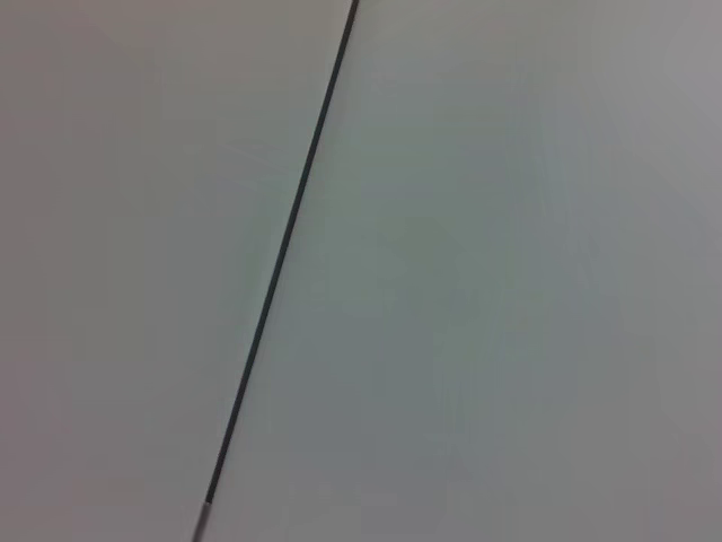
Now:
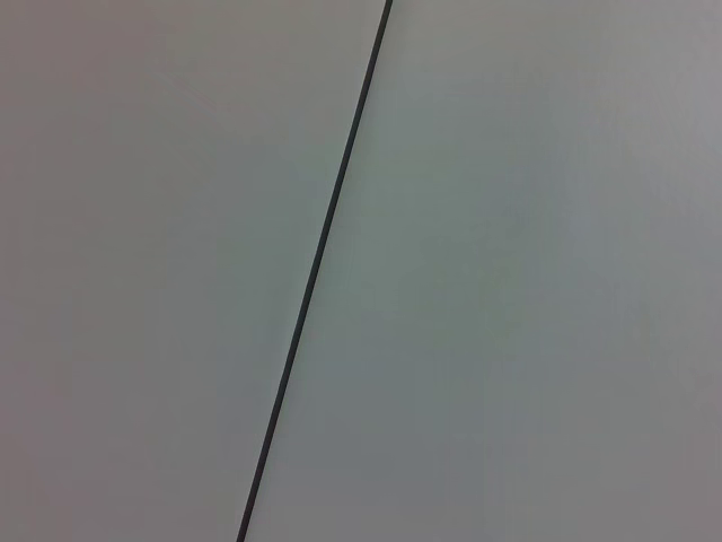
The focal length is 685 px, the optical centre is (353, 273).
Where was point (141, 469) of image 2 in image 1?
[107, 406]
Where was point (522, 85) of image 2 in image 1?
[504, 28]
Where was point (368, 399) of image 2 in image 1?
[339, 342]
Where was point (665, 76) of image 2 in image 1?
[648, 23]
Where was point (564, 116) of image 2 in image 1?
[545, 62]
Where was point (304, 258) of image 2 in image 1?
[276, 200]
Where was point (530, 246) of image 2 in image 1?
[506, 193]
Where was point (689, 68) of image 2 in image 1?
[673, 16]
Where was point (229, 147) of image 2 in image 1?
[200, 83]
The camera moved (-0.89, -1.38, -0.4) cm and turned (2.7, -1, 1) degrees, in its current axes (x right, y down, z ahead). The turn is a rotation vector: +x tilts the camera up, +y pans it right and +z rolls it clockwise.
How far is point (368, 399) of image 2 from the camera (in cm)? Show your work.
Same point in image 1: (339, 342)
Lens distortion: small
With the camera's turn undone = (339, 342) rotated by (-2.7, 1, -1) degrees = (352, 375)
Parallax in y = 375 - 399 = -24 px
Pixels from centre = 375 - 273 = 102 px
Depth = (focal length × move down - pixels from centre × move ahead) / parallax = (685 × (-1.38) - 102 × (-0.4)) / (-24) = (-945.3 - (-40.8)) / (-24) = -904.5 / (-24) = 37.7 cm
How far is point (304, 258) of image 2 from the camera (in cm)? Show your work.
Same point in image 1: (276, 200)
Lens distortion: small
With the camera's turn undone = (276, 200) rotated by (-2.7, 1, -1) degrees = (287, 234)
Parallax in y = 234 - 258 = -24 px
Pixels from centre = 234 - 273 = -39 px
Depth = (focal length × move down - pixels from centre × move ahead) / parallax = (685 × (-1.38) - (-39) × (-0.4)) / (-24) = (-945.3 - 15.6) / (-24) = -960.9 / (-24) = 40.0 cm
